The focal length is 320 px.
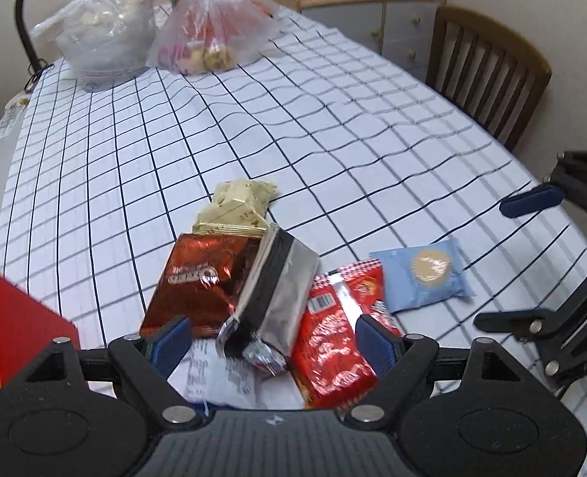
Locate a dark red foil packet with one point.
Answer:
(201, 283)

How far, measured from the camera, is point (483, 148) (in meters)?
0.358

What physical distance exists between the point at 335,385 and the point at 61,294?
273mm

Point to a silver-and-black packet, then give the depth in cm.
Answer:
(277, 295), 21.0 cm

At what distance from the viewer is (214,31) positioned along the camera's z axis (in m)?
0.427

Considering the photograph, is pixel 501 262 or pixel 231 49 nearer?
pixel 501 262

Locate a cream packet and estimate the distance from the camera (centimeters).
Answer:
(238,205), 26.0 centimeters

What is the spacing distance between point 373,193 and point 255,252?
0.145 meters

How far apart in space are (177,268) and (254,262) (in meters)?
0.057

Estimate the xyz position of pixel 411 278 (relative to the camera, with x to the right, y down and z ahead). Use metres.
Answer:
(0.097, 0.033, 0.252)

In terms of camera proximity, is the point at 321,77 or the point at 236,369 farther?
the point at 321,77

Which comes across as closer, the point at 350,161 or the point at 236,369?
the point at 236,369

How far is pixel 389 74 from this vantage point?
458mm

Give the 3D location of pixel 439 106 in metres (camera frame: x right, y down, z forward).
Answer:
(0.216, -0.192, 0.408)

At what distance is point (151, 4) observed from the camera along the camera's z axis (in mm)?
447

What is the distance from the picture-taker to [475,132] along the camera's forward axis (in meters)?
0.377

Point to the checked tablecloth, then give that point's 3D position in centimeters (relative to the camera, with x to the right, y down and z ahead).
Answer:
(319, 137), at (3.2, -11.9, 36.7)

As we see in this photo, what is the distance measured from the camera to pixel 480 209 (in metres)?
0.303

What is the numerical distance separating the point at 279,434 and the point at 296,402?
17.9 cm

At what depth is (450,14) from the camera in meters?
0.763

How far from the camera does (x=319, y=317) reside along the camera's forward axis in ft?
0.733

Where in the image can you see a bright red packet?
(333, 342)
